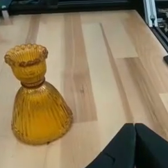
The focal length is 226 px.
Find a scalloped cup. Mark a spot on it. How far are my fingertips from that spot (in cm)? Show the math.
Where the fingertips would meet: at (135, 135), depth ≈ 11.0 cm
Scalloped cup: at (34, 95), depth ≈ 24.1 cm
Forward = object depth − fingertip depth = 24.1 − 11.0 = 13.1 cm
Right of the fingertips ≈ -9.6 cm
Down from the fingertips ≈ -2.0 cm
Total distance = √(forward² + right² + down²) = √(13.1² + (-9.6)² + (-2.0)²) = 16.4 cm
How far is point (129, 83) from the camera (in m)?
0.360
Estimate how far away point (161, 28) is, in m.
0.677
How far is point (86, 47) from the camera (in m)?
0.451
